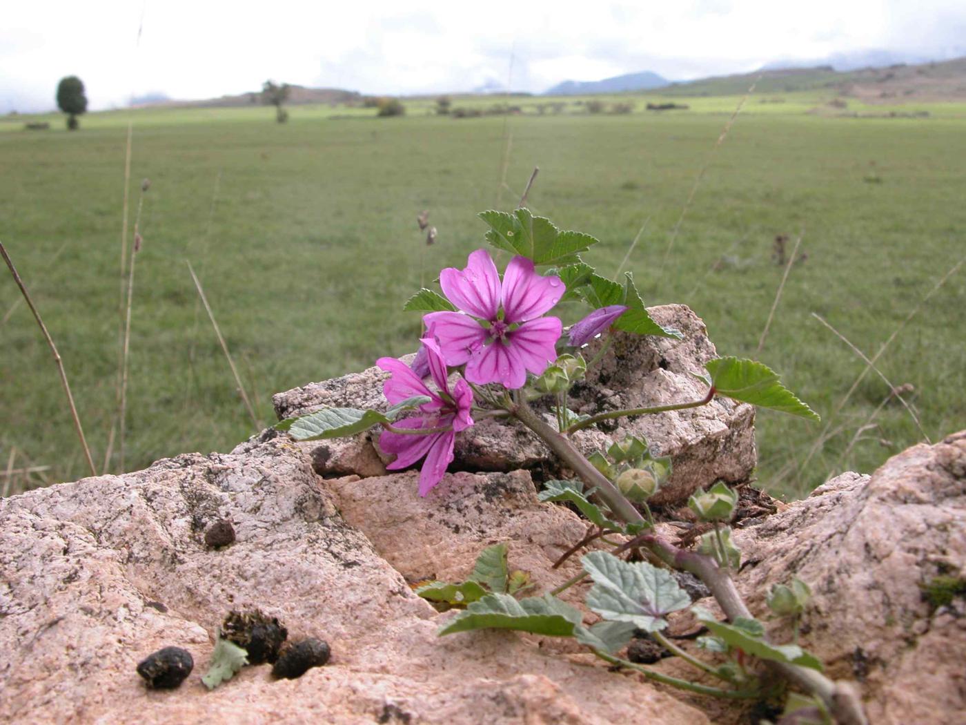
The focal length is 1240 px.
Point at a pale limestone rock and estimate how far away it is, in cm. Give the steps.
Location: (606, 389)
Opposite edges: (281, 417), (753, 409)
Apparent size = √((753 − 281)² + (417 − 409)²) = 472 px
Physical size ≈ 16.8 cm
Distance = focal length × physical size ÷ apparent size = 1240 × 16.8 ÷ 472 = 44.1 cm
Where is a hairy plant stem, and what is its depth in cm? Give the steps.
Location: (678, 681)
Opposite edges: (593, 650), (755, 697)
Apparent size = √((755 − 593)² + (697 − 650)²) = 169 px
Physical size ≈ 4.2 cm
Distance = focal length × physical size ÷ apparent size = 1240 × 4.2 ÷ 169 = 30.8 cm
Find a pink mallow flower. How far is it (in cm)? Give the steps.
Location: (428, 417)
Opposite edges: (424, 340), (426, 492)
Apparent size = √((426 − 424)² + (492 − 340)²) = 152 px
Physical size ≈ 4.7 cm
Distance = focal length × physical size ÷ apparent size = 1240 × 4.7 ÷ 152 = 38.3 cm
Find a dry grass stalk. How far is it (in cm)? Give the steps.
Location: (127, 335)
Opposite edges: (121, 469), (141, 181)
Apparent size = √((141 − 121)² + (469 − 181)²) = 289 px
Physical size ≈ 14.0 cm
Distance = focal length × physical size ÷ apparent size = 1240 × 14.0 ÷ 289 = 60.1 cm
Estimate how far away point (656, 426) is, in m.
0.430
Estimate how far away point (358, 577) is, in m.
0.366
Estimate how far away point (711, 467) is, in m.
0.444
